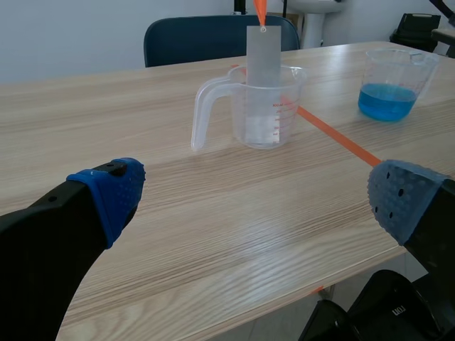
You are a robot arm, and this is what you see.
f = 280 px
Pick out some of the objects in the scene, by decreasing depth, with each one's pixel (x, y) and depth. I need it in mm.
1. dark blue chair: [175, 40], 748 mm
2. cup with blue liquid: [394, 79], 388 mm
3. clear plastic measuring cup: [263, 118], 320 mm

